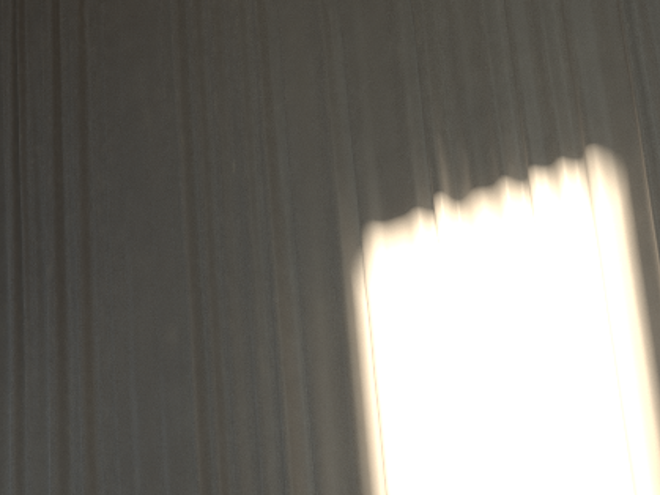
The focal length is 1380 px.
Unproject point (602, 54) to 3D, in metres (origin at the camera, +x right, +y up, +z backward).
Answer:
(1.60, 1.13, -8.49)

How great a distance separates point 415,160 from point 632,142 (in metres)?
1.48

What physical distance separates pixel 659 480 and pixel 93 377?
462 centimetres

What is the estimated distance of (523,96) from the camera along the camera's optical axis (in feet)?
28.5

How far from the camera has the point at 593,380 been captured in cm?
794

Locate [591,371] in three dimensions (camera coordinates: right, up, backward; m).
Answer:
(1.48, -0.71, -7.97)

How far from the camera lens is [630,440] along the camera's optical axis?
7.69 m

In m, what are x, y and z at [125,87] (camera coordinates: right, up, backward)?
(-1.62, 1.25, -10.98)

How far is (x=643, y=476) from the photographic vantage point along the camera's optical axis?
24.9 feet

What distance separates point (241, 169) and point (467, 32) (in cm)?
192

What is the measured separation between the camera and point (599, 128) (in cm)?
835

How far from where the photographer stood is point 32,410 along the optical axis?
1078cm

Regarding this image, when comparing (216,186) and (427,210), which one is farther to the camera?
(216,186)

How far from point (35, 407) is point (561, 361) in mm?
4590

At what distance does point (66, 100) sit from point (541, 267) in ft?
15.8

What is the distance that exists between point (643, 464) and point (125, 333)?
429cm

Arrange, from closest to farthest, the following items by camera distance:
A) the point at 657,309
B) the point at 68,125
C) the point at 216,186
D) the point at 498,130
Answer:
the point at 657,309 < the point at 498,130 < the point at 216,186 < the point at 68,125

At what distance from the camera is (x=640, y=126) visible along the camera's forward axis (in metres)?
8.11

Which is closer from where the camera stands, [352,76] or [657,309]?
[657,309]

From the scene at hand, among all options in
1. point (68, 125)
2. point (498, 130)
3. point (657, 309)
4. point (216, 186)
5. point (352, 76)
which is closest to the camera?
point (657, 309)

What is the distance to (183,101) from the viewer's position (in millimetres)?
10511

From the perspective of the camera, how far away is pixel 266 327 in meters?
9.55

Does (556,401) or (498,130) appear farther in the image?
(498,130)
